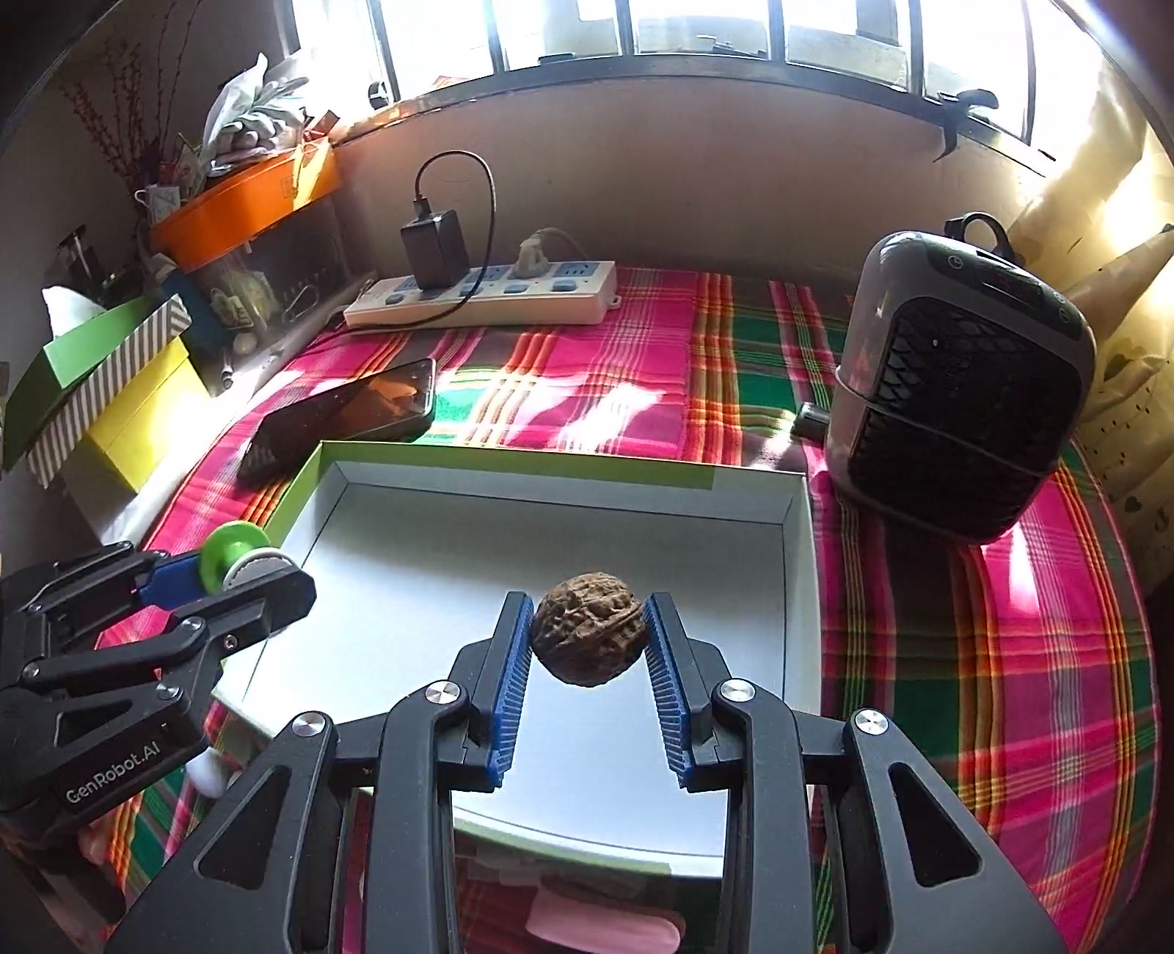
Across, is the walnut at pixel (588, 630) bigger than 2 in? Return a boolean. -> False
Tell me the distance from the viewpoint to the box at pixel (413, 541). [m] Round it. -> It's about 0.21 m away.
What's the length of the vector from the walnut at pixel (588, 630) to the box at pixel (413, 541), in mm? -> Roughly 135 mm.
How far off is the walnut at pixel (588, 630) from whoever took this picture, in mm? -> It's roughly 103 mm from the lens.
